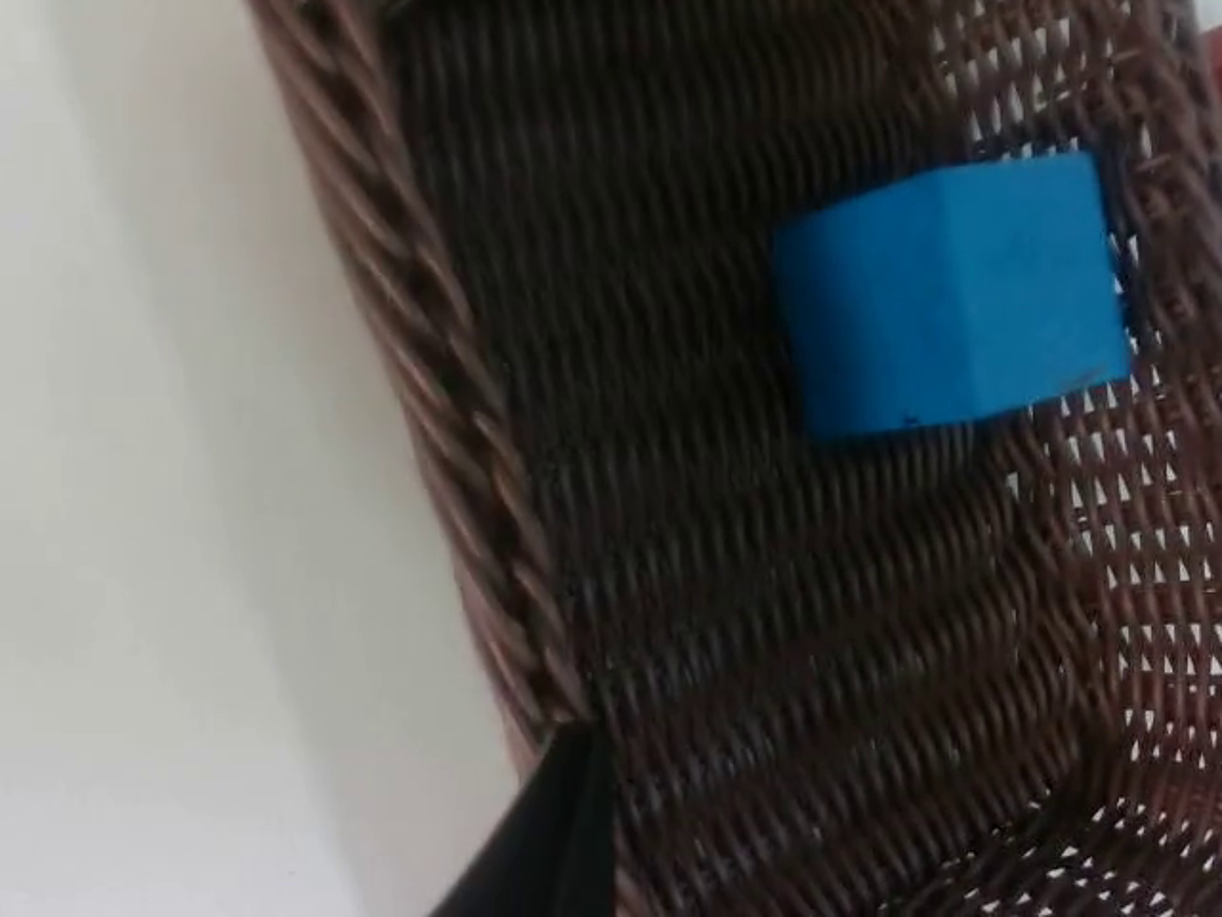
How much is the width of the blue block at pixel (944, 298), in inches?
1.9 inches
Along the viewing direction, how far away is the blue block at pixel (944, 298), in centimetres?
22.9 centimetres
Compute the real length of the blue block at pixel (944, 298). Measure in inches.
3.1 inches
